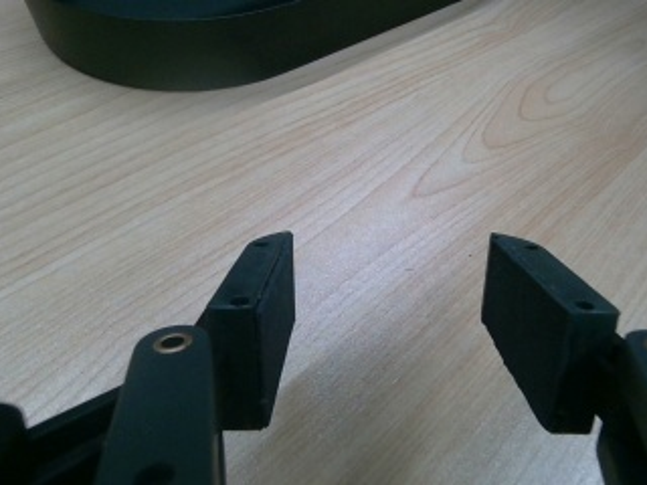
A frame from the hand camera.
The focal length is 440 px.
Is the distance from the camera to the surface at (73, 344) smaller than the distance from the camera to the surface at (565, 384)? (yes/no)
no
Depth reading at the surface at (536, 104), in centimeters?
roughly 20.1 centimetres
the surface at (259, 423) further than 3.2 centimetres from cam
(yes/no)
yes
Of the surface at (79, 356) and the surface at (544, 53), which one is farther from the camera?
the surface at (544, 53)
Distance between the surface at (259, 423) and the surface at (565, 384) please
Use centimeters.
roughly 5.1 centimetres
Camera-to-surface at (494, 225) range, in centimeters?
roughly 15.4 centimetres
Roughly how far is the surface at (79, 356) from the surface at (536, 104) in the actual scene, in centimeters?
roughly 20.8 centimetres
